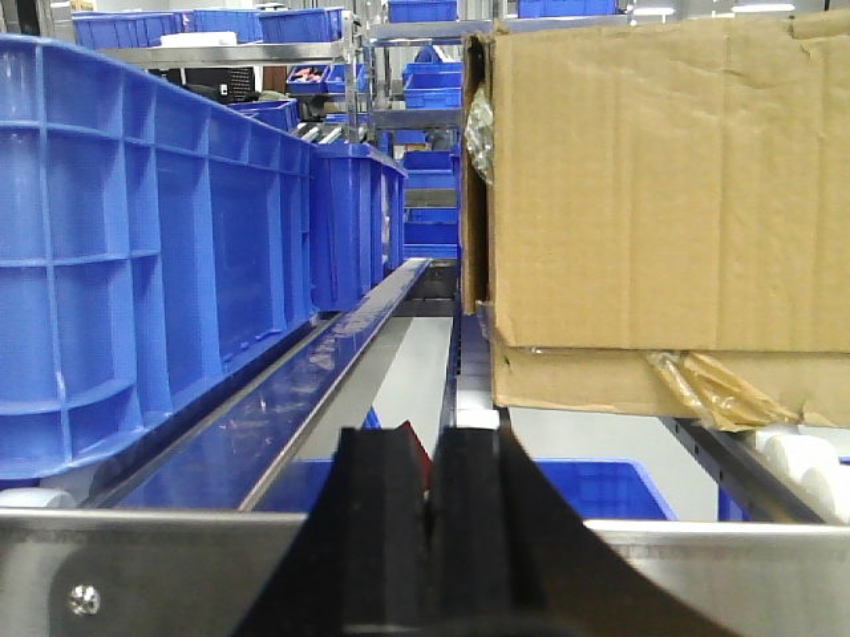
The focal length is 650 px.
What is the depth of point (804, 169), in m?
0.303
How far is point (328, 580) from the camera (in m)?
0.075
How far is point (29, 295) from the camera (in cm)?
24.5
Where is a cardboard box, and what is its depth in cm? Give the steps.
Position in the image: (666, 206)
Edges: (656, 25), (656, 413)
Apparent size = 413 - 25 = 388 px
True size: about 19.0 cm
Distance = focal length * true size / apparent size = 650 * 19.0 / 388 = 31.8 cm
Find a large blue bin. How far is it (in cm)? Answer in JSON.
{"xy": [154, 259], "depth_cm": 30.1}
